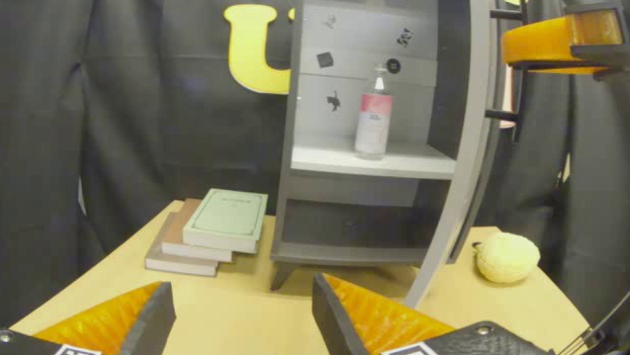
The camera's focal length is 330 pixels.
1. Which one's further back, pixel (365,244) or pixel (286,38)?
Pixel (286,38)
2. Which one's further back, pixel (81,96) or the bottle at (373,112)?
Pixel (81,96)
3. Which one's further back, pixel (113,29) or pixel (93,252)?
Pixel (93,252)
